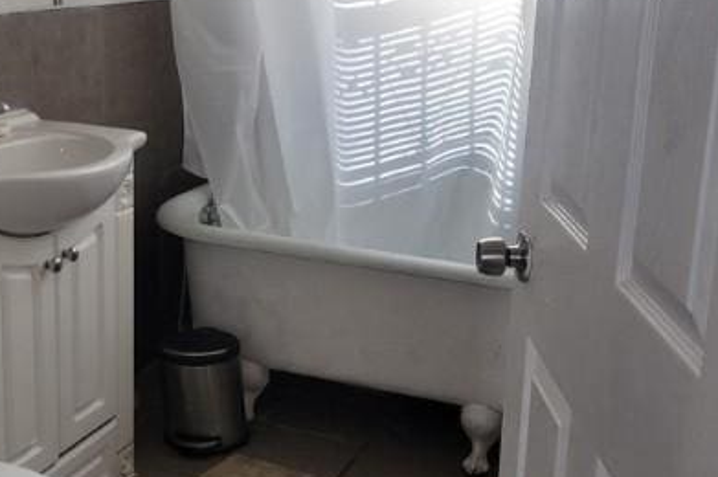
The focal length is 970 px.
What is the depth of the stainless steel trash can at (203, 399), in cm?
269.5
